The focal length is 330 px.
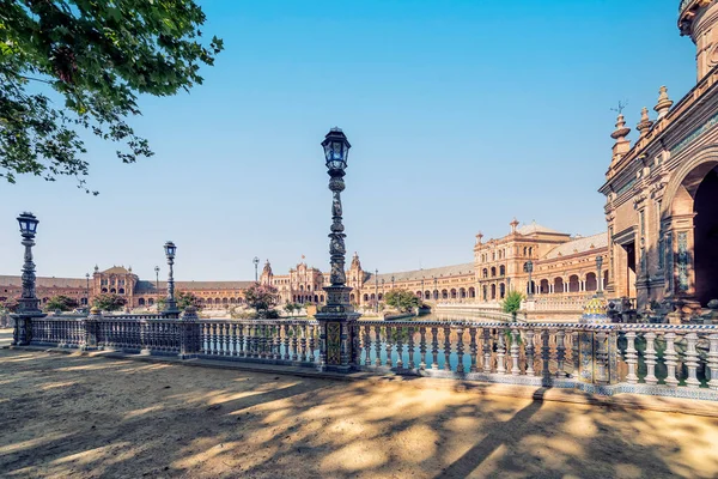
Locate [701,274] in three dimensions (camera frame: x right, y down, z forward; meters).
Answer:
(13.83, 1.42, 13.15)

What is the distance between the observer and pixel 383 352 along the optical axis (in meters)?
13.5

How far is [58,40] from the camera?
11.2 ft

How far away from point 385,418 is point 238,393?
2.60 meters

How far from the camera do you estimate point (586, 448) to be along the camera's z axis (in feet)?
10.9

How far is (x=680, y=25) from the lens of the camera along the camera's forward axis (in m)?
15.8

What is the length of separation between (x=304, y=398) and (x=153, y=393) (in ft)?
8.64

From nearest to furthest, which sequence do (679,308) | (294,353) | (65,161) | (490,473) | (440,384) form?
(490,473) → (440,384) → (294,353) → (65,161) → (679,308)

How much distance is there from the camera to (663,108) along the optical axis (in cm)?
1462

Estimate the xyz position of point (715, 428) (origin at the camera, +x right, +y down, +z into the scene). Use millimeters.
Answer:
(4053, 2146, 3711)

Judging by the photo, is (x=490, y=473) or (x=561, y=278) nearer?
(x=490, y=473)

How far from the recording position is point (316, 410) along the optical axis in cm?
449

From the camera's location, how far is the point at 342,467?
3.04 metres

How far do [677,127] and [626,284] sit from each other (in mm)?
9716

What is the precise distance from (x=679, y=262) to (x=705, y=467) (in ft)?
42.6

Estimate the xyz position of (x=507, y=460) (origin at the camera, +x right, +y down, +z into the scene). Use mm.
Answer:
(1428, 2116, 3125)

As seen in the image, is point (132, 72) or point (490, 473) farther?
point (132, 72)

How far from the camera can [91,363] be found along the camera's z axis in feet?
27.7

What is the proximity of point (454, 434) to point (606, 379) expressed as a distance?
2814mm

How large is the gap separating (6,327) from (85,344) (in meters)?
27.6

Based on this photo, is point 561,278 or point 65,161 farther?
point 561,278

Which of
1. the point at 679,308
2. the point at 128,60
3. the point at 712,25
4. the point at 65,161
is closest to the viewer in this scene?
the point at 128,60

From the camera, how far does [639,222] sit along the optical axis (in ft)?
50.1
